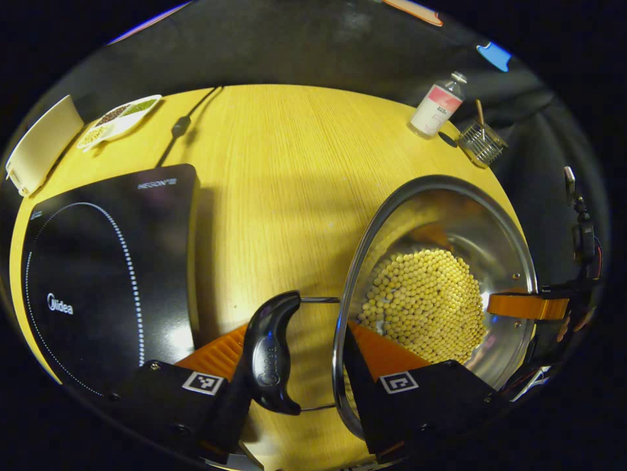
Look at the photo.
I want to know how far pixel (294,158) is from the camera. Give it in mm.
Its depth is about 213 millimeters.
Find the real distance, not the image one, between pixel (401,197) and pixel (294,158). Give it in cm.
It comes to 13.3 centimeters.
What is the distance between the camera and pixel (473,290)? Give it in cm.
Roughly 19.5 centimeters.
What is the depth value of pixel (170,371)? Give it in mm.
Somewhere near 54 millimeters.
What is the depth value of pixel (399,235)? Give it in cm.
It's roughly 17.5 centimeters from the lens.
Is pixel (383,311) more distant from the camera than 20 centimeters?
no
